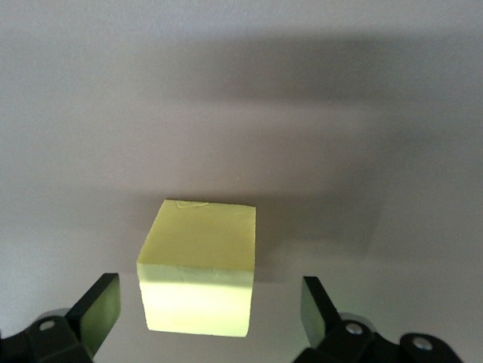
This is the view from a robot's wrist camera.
From the fingertips, the distance to the yellow block at x=200, y=260 comes to 0.019 meters.
